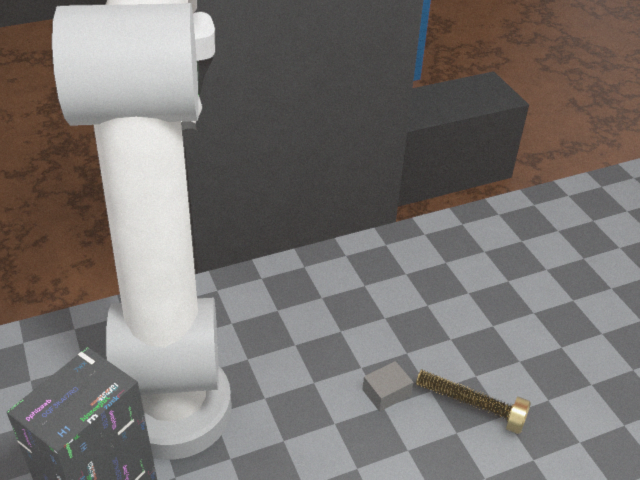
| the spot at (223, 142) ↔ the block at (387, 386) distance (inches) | 33.9 |
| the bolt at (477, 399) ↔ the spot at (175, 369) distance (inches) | 13.0 |
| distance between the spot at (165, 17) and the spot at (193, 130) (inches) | 19.7 |
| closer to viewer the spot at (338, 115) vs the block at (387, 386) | block at (387, 386) |
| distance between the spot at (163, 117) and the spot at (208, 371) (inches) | 10.2 |
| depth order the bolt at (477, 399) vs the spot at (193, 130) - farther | spot at (193, 130) |
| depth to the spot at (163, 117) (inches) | 25.2 |
